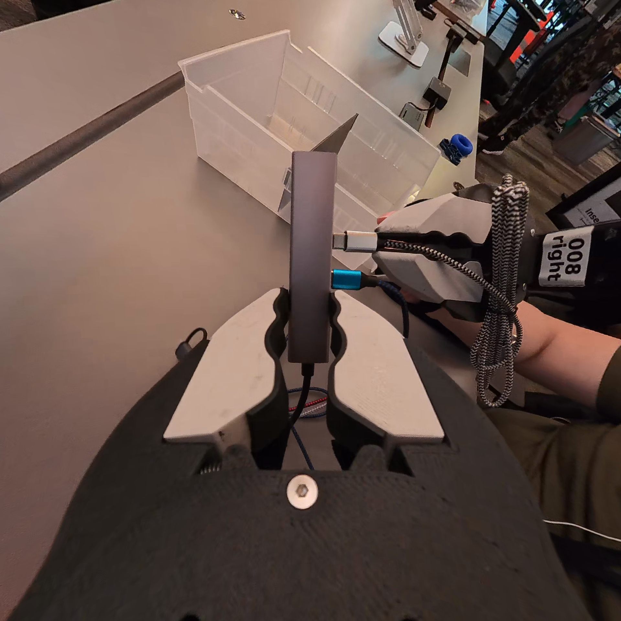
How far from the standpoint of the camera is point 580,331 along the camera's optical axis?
0.363 metres

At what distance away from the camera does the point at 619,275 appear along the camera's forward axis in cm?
15.5

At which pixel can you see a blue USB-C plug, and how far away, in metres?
[346, 279], 0.137 metres

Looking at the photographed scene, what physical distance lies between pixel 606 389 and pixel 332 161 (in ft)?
1.458

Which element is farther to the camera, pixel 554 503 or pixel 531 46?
pixel 531 46

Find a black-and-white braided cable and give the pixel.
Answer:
[500,302]

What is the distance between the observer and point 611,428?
1.041ft

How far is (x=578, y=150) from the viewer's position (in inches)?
120.20

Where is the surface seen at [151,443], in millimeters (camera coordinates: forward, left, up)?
(62, 38, -32)

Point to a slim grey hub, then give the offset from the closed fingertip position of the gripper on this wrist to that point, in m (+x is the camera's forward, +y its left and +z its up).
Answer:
[310,255], offset (-0.014, -0.001, 0.018)

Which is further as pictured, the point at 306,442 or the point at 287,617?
the point at 306,442

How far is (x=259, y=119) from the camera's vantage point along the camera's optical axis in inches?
16.41

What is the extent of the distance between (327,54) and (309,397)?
0.854 meters

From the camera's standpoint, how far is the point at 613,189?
549mm

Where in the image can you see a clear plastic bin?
[302,111]

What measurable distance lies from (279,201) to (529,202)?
9.694 feet

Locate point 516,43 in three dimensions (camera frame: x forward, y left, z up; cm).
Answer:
(148.3, -117.4, 152.0)

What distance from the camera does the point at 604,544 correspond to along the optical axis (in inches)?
10.09

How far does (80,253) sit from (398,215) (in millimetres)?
295

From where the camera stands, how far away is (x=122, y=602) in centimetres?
3.8
